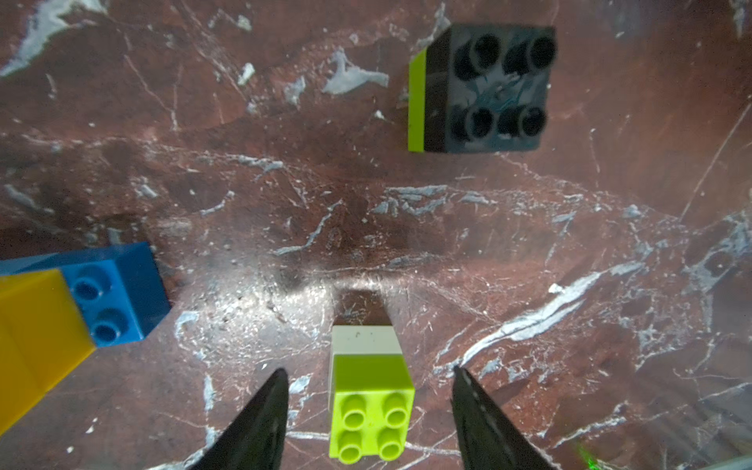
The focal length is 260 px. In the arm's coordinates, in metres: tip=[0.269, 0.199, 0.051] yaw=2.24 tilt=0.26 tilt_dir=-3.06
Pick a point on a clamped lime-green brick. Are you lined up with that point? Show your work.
Clamped lime-green brick: at (372, 384)
Where the gripper would land: (360, 316)
Gap right in the image: about 0.001 m
Gap up in the image: about -0.007 m
Image right, in the arm's axes = (cos(yaw), sin(yaw)) = (cos(2.24), sin(2.24)) = (-0.620, 0.784)
Image up, in the arm's axes = (-sin(yaw), cos(yaw)) = (-0.784, -0.620)
Move = gap right * image right + gap up * image up = 0.001 * (-0.620, 0.784) + (-0.007) * (-0.784, -0.620) = (0.005, 0.005) m
New position = tip + move = (0.269, 0.199) + (0.005, 0.005) = (0.274, 0.204) m
Distance to move = sqrt(0.005^2 + 0.005^2) = 0.007 m
Lined up (within 0.02 m)? 0.007 < 0.02, so yes
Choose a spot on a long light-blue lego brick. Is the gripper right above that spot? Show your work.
Long light-blue lego brick: at (113, 279)
Where the gripper would land: (360, 316)
Gap right in the image: about -0.090 m
Gap up in the image: about 0.034 m
Image right, in the arm's axes = (cos(yaw), sin(yaw)) = (cos(2.24), sin(2.24)) = (-0.620, 0.784)
Image up, in the arm's axes = (-sin(yaw), cos(yaw)) = (-0.784, -0.620)
Move = gap right * image right + gap up * image up = -0.090 * (-0.620, 0.784) + 0.034 * (-0.784, -0.620) = (0.029, -0.092) m
New position = tip + move = (0.269, 0.199) + (0.029, -0.092) = (0.298, 0.107) m
Distance to move = sqrt(0.029^2 + (-0.092)^2) = 0.096 m
Lined up (within 0.02 m)? 0.096 >= 0.02, so no
